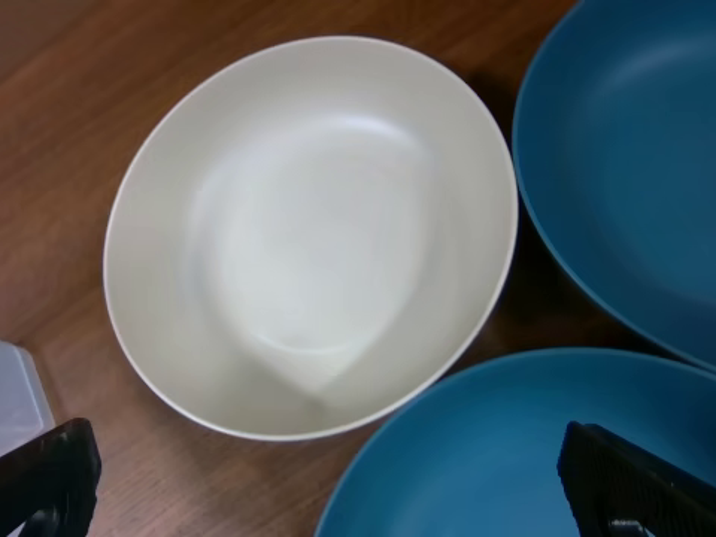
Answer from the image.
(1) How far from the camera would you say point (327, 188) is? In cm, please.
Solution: 28.1 cm
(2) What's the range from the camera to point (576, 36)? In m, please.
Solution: 0.234 m
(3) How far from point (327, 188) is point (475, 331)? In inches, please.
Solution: 5.2 in
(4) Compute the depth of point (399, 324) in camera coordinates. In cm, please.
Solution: 24.4 cm
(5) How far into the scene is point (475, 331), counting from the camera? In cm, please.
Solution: 18.7 cm
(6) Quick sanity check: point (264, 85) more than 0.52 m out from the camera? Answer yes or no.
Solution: no
